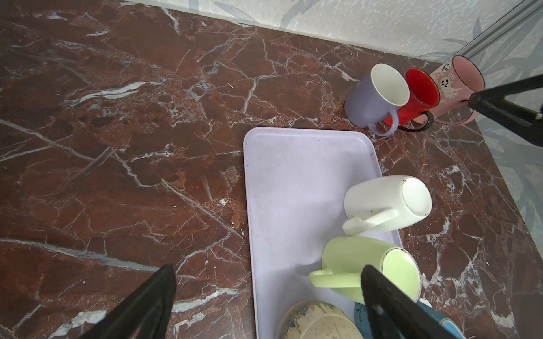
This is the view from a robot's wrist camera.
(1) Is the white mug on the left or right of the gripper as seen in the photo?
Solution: right
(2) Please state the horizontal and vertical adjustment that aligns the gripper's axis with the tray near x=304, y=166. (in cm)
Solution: right 6.5; down 6.3
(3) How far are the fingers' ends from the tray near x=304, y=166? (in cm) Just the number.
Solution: 26.2
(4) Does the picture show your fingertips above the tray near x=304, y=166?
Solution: no
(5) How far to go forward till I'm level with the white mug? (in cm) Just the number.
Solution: 15.3
